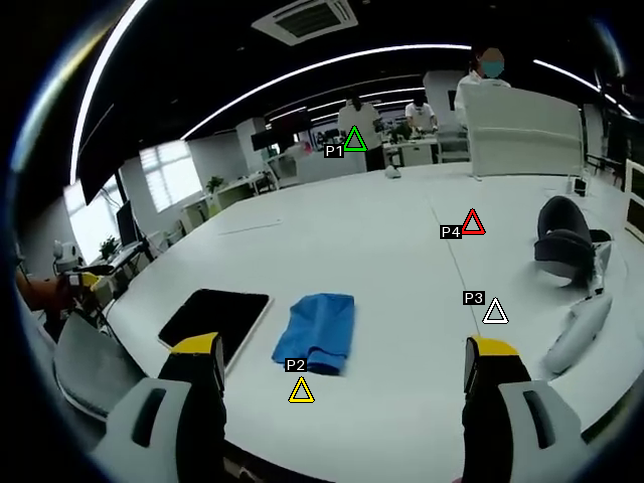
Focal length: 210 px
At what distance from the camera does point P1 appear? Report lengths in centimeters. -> about 219.9 centimetres
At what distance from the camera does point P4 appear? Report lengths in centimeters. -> about 39.4 centimetres
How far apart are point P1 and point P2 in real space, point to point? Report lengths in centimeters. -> about 245.1 centimetres
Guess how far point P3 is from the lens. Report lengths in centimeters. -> about 19.9 centimetres
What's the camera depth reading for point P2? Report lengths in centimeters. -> about 18.5 centimetres
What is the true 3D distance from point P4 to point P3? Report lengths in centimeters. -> about 25.7 centimetres
